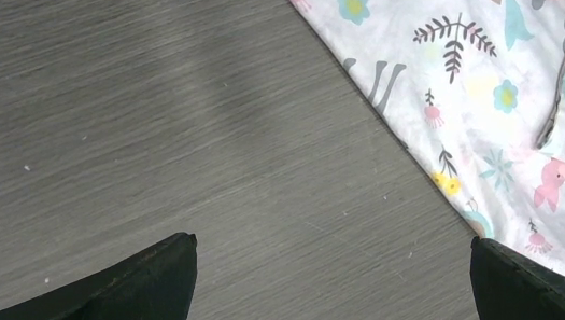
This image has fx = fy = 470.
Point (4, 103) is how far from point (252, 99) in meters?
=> roughly 0.144 m
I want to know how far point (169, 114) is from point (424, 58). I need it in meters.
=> Around 0.186 m, point to point.
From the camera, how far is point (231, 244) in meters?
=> Depth: 0.336 m.
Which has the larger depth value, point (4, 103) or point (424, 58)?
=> The farther one is point (424, 58).
